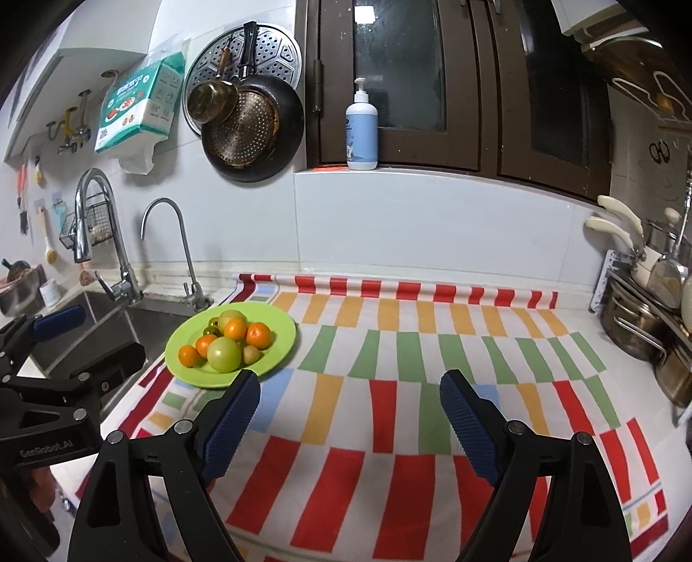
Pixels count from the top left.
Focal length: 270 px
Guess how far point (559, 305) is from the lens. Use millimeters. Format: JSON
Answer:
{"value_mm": 475}
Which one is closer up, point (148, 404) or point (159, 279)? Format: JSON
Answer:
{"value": "point (148, 404)"}
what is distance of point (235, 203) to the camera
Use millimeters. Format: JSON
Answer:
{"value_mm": 512}
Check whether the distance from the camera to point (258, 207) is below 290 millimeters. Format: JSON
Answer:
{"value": false}
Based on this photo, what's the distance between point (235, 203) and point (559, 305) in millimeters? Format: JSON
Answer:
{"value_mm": 763}
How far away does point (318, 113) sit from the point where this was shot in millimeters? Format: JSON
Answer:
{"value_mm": 458}
